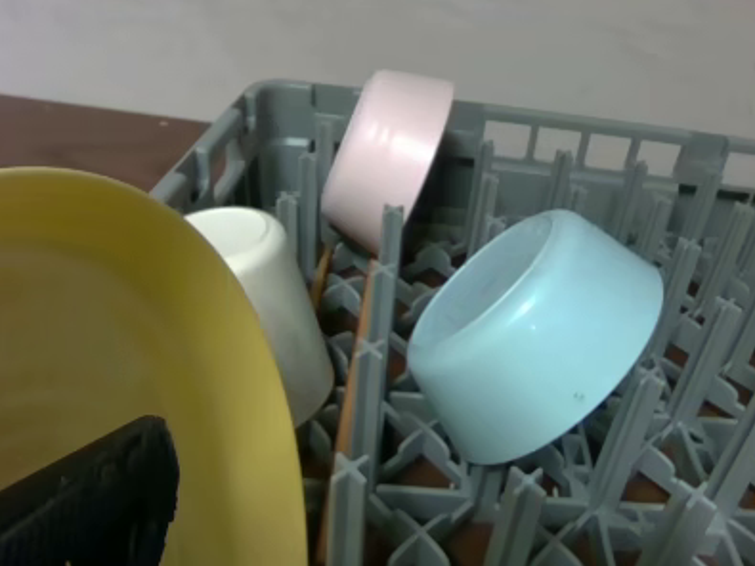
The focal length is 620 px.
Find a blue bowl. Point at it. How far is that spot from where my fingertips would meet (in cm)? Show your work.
Where the fingertips would meet: at (467, 469), depth: about 9.5 cm
Blue bowl: at (530, 331), depth: about 22.6 cm
Ahead = object depth - fingertip depth = 22.6 - 9.5 = 13.1 cm
Right of the fingertips: about 2.3 cm
Down from the fingertips: about -0.2 cm
Straight-line distance = sqrt(ahead^2 + right^2 + down^2) = sqrt(13.1^2 + 2.3^2 + (-0.2)^2) = 13.3 cm
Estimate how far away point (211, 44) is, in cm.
57.9
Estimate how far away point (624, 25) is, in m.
0.564
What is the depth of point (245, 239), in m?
0.251
